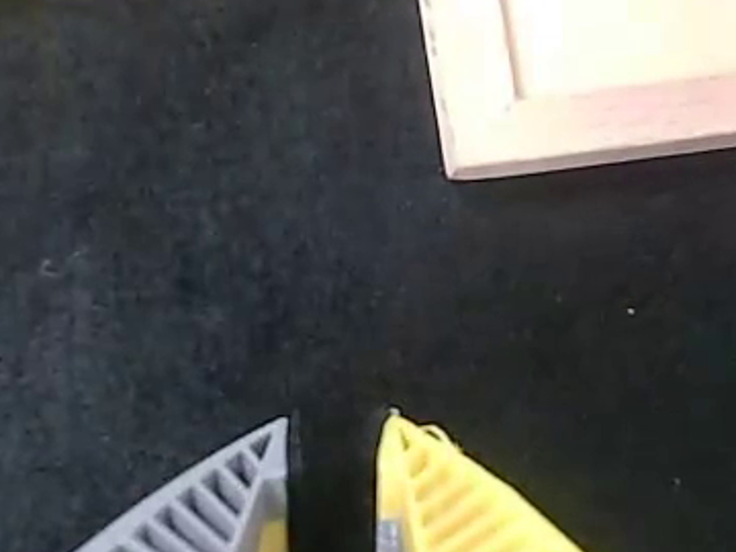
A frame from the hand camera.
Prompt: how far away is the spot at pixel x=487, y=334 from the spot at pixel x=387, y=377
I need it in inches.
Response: 0.7 in

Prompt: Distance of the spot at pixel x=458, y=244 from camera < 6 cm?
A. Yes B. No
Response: B. No

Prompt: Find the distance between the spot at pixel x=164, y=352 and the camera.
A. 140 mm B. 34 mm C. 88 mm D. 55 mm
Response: A. 140 mm

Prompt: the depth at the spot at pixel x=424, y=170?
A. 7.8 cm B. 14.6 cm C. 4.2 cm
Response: B. 14.6 cm

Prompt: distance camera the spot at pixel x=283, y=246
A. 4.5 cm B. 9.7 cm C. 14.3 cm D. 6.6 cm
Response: C. 14.3 cm

